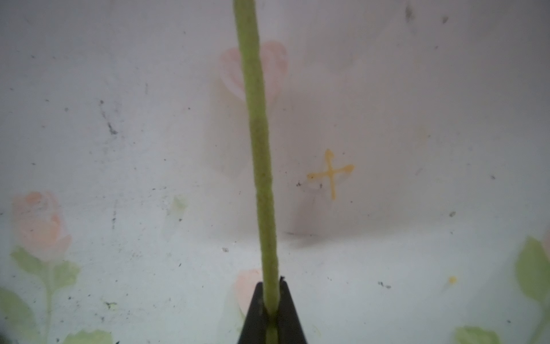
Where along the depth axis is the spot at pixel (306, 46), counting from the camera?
Approx. 10.3 centimeters

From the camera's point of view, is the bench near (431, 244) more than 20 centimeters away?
No

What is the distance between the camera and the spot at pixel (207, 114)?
Approx. 11.4 centimeters

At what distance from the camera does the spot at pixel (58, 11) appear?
Approx. 11.3 centimeters

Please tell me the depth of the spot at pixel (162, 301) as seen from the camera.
Approx. 14.0 centimeters

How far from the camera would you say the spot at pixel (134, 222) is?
Approx. 13.1 centimeters

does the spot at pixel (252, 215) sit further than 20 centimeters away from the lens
No

